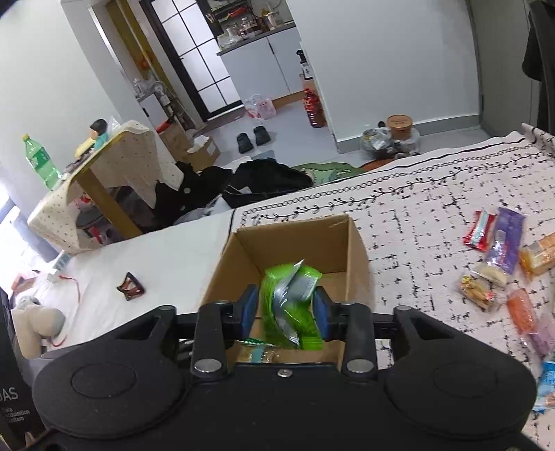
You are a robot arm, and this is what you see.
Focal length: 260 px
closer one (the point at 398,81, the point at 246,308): the point at 246,308
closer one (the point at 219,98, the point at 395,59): the point at 395,59
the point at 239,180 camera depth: 111.9cm
